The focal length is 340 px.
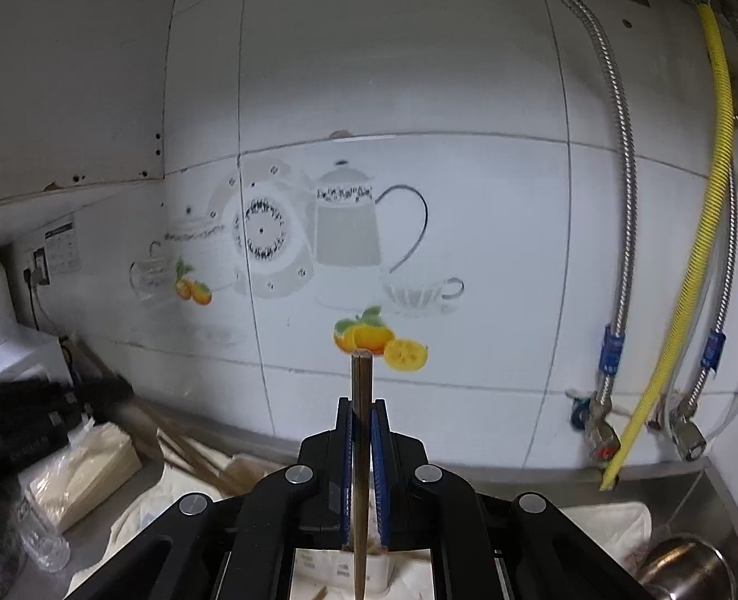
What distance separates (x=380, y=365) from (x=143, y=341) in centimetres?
38.5

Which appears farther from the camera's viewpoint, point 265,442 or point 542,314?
point 265,442

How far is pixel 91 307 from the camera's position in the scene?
47.9cm

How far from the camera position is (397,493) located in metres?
0.071

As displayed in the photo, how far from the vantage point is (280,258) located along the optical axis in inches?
13.75

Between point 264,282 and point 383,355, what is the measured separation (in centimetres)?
15.2

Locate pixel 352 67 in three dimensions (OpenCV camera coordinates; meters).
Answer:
(-0.014, -0.227, 0.274)

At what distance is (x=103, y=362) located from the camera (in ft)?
1.688

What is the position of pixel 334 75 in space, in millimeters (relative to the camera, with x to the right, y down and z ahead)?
(-31, -222, 280)

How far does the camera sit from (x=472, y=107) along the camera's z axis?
0.856 feet

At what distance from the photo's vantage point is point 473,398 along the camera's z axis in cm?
33.9

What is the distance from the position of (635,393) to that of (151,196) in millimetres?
642

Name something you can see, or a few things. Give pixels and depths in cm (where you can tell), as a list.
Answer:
- dark chopstick (360,478): 10.9 cm
- yellow hose (705,224)
- holder (324,566): 27.4 cm

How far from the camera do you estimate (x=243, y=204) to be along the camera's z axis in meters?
0.342

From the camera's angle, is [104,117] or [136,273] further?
[136,273]

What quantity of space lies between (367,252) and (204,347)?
0.856 feet

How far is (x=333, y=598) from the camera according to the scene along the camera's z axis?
0.278m

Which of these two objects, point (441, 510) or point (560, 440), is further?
point (560, 440)
